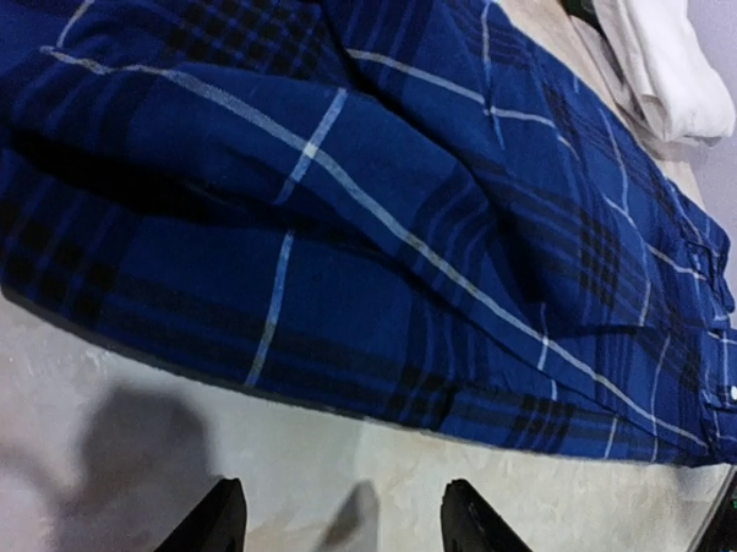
**Robot self-check: advance 0.023 m in gripper direction; still short of the plaid shirt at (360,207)?
1) No 2) Yes**
2

**If the gripper moves 0.5 m in the direction it points, is it still short of the white cloth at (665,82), or not?
1) No 2) Yes**
1

**Sideways distance, fingertips to the white cloth?
1) right by 0.30 m 2) left by 0.30 m**
1

**Find the gripper displacement, left-right and up-down in the camera view, that aligns it with the plaid shirt.
1) right by 0.00 m; up by 0.06 m 2) right by 0.00 m; down by 0.06 m**
1

**To aim at the white cloth, must I shift up or down in what my camera sees?
1) up 2) down**
1

